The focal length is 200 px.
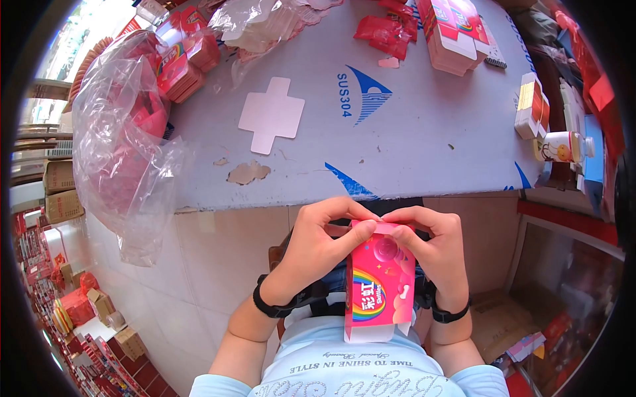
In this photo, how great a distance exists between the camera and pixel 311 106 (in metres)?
0.279

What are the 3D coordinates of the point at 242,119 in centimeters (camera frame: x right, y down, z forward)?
(-12.2, -12.7, 28.5)

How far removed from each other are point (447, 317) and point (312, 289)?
202 mm

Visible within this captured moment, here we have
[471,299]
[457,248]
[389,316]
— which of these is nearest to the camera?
[457,248]

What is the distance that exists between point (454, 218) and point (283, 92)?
0.285 m

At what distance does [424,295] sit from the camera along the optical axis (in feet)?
0.826

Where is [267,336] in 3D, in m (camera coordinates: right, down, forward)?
(-0.091, 0.230, 0.282)

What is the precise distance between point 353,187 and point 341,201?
0.094 metres

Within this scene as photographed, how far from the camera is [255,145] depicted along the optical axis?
290 mm

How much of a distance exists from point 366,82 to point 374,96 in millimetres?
26

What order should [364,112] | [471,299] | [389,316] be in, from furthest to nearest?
1. [471,299]
2. [364,112]
3. [389,316]

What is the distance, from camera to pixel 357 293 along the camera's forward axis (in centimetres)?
20.1

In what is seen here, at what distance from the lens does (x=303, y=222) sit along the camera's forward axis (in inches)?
7.81

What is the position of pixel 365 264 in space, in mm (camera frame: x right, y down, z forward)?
(47, 67, 205)

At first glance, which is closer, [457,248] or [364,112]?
[457,248]

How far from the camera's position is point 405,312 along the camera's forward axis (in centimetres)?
19.3

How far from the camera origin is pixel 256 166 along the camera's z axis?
296 millimetres

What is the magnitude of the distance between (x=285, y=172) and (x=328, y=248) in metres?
0.149

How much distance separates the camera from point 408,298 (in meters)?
0.196

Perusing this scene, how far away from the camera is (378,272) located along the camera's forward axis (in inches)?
7.99

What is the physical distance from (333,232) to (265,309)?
0.445 ft

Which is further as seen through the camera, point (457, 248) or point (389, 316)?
point (389, 316)
